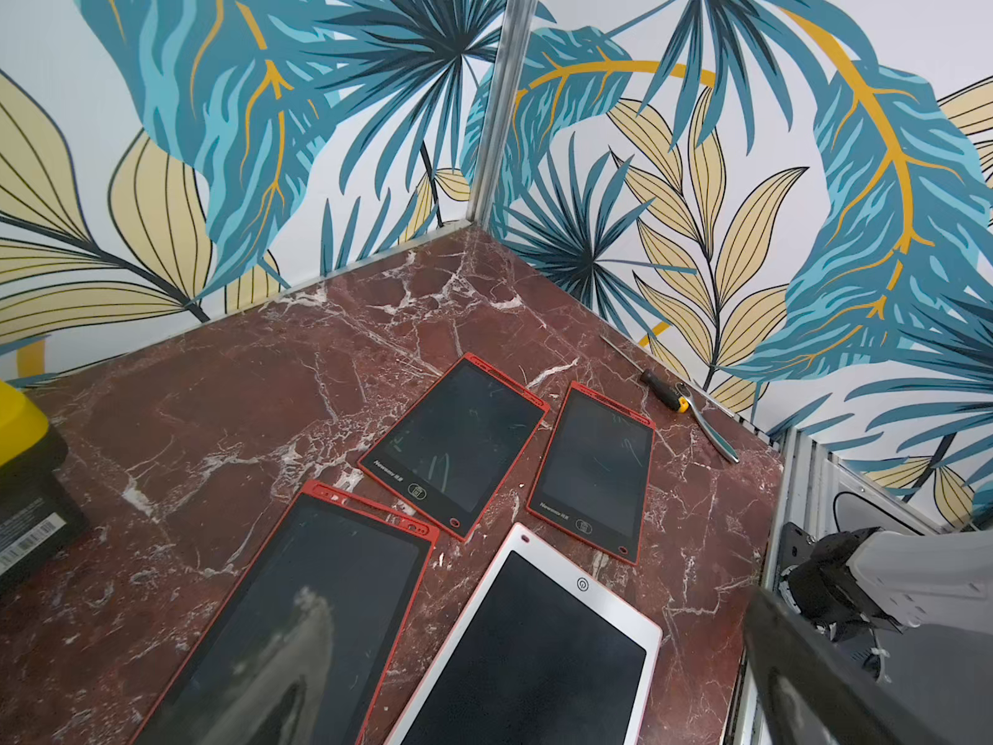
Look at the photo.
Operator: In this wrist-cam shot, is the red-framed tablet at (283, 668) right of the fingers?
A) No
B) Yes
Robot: A)
